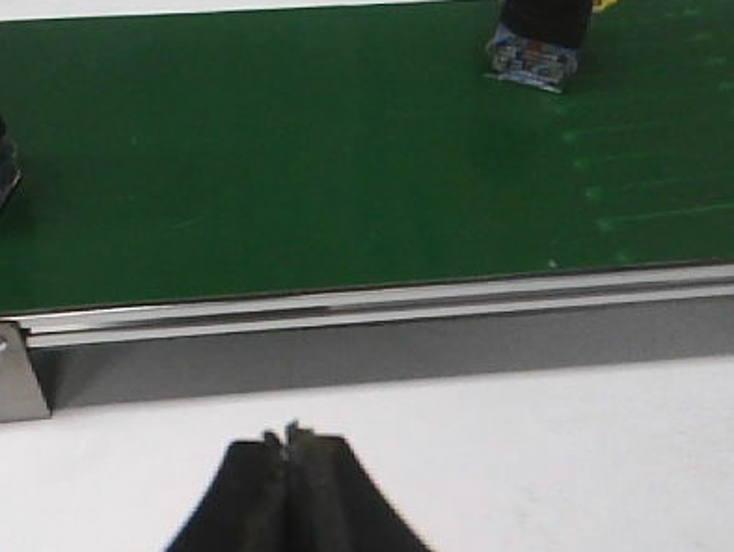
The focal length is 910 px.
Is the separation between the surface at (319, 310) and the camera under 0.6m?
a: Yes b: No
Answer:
a
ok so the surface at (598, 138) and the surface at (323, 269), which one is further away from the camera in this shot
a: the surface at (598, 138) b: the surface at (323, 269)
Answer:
a
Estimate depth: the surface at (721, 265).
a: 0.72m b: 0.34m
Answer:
b
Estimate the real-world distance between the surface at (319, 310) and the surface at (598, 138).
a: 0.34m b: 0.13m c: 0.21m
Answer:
b
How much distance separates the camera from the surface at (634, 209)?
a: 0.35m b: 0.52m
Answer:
a
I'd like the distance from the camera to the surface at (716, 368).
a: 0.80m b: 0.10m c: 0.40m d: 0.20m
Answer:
c
